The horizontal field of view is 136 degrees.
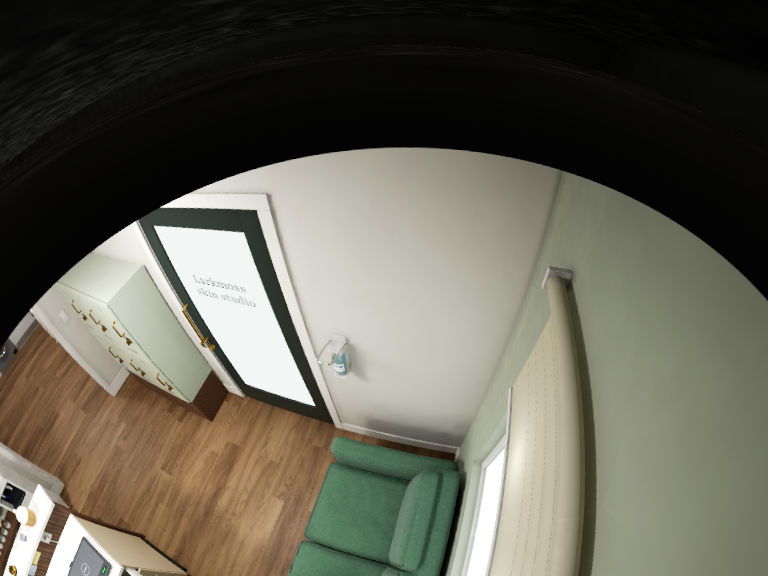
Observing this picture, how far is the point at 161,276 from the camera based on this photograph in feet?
5.690

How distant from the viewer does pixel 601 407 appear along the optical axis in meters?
0.404

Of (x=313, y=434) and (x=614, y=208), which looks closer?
(x=614, y=208)

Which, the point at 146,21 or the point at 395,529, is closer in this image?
the point at 146,21

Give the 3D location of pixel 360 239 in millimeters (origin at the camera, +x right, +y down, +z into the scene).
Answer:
(-85, -175, 1157)

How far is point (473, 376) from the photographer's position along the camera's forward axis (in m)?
1.557

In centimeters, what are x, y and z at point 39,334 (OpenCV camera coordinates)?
(-607.0, 81.9, 331.4)

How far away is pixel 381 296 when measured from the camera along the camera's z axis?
133.2 cm

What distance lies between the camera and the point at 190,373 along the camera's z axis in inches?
89.72

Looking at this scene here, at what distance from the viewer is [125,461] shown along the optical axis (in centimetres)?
214.9

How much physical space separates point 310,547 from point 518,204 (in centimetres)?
214.7

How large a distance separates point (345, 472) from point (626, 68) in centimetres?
241.7

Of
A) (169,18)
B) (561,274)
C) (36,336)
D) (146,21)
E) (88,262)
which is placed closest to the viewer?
(146,21)

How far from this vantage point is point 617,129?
0.027 meters

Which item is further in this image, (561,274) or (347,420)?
(347,420)

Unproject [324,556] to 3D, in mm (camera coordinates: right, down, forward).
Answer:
(-364, 1642, 1476)

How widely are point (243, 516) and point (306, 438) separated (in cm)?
89.1

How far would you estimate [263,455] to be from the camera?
2369 mm

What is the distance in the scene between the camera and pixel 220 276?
1.589m

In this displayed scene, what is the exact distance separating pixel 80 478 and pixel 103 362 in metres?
1.365

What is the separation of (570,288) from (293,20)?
0.963 m

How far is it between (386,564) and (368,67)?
2215 mm

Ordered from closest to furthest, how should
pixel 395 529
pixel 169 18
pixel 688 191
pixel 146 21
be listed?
pixel 688 191 < pixel 146 21 < pixel 169 18 < pixel 395 529
